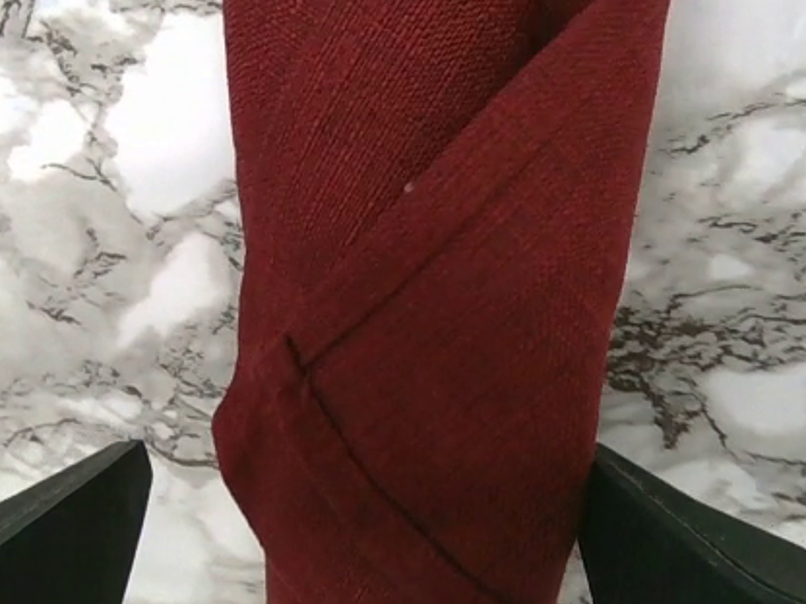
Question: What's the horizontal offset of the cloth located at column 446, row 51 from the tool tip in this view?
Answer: 1.5 centimeters to the right.

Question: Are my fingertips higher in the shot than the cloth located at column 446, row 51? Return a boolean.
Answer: False.

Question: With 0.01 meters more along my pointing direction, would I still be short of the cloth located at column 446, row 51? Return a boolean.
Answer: True

